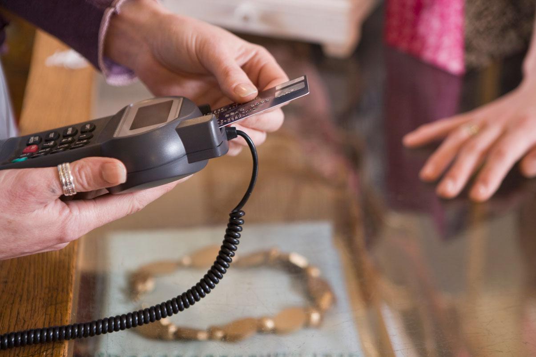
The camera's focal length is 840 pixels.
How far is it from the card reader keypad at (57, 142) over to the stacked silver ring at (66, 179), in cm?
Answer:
About 6.3cm.
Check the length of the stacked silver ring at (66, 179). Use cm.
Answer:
About 2.0cm.
